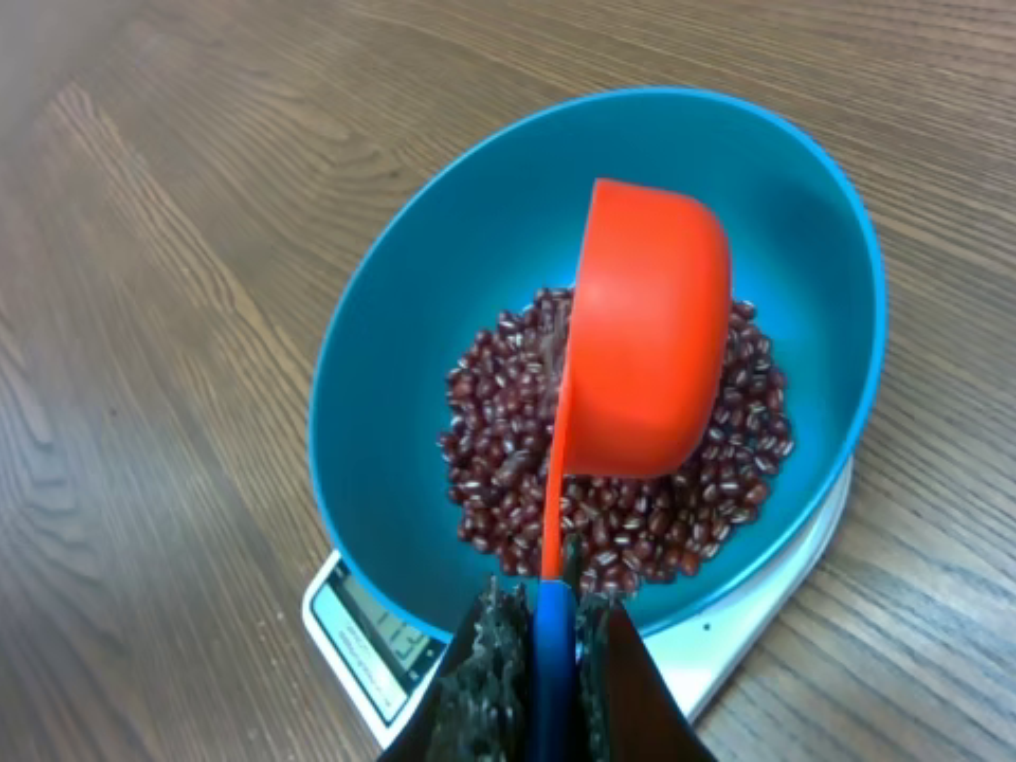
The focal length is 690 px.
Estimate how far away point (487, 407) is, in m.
0.244
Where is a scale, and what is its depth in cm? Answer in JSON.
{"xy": [379, 652], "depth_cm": 26.8}
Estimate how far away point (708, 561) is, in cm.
20.4
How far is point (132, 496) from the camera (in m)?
0.395
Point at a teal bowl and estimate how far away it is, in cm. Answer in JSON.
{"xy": [479, 244], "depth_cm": 25.4}
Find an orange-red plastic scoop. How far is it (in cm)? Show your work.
Pixel: (652, 278)
Edges: (563, 377), (712, 399)
Apparent size = √((712 − 563)² + (399 − 377)²) = 151 px
Real size ≈ 3.3 cm
Distance = focal length × real size / apparent size = 690 × 3.3 / 151 = 15.1 cm
